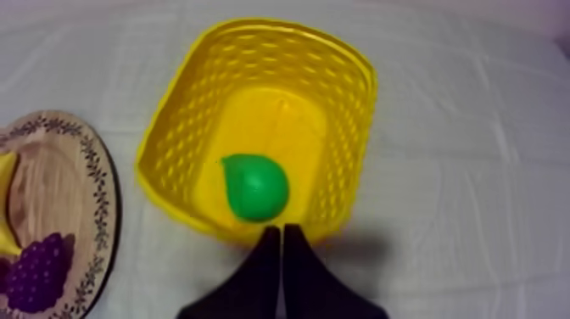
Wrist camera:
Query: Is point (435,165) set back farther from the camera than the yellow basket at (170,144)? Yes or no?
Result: yes
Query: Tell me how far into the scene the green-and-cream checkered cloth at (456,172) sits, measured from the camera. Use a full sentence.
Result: This image doesn't seem to have a green-and-cream checkered cloth in it.
